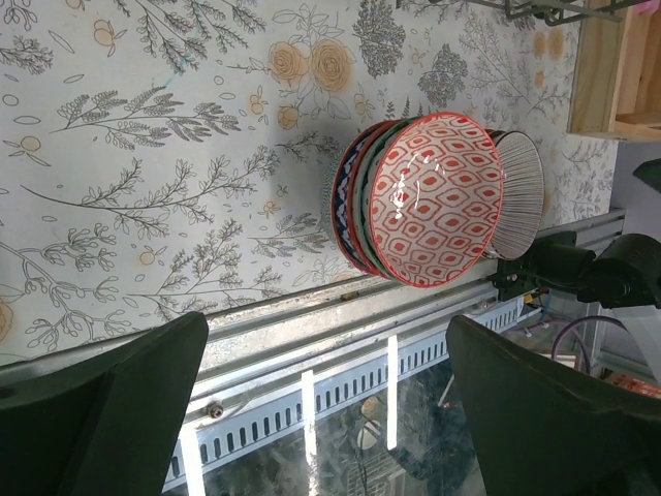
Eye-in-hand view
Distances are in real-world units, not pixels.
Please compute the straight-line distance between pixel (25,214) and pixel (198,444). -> Between pixel (25,214) and pixel (198,444), the distance is 20.6 centimetres.
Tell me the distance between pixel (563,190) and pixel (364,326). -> Taking depth into account, pixel (563,190) and pixel (364,326) are 40.3 centimetres apart.
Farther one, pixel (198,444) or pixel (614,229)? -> When pixel (198,444) and pixel (614,229) are compared by camera distance, the farther is pixel (614,229).
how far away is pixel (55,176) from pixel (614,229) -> As the crow flies, pixel (614,229) to pixel (55,176) is 84.9 centimetres.
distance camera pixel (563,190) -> Pixel (563,190) sits 59.2 centimetres from the camera.
